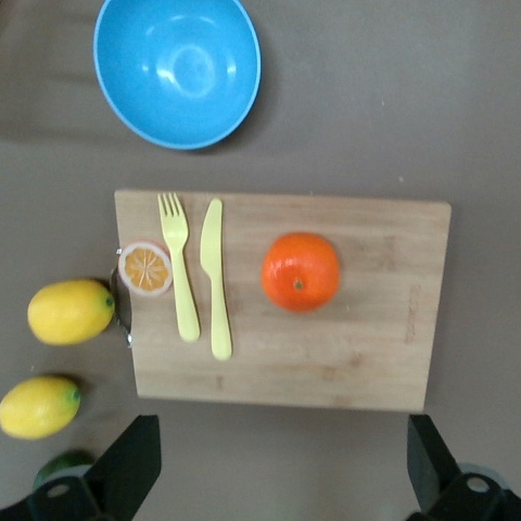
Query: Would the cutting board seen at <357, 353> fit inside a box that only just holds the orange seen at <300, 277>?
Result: no
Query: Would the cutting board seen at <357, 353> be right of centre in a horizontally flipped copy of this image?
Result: no
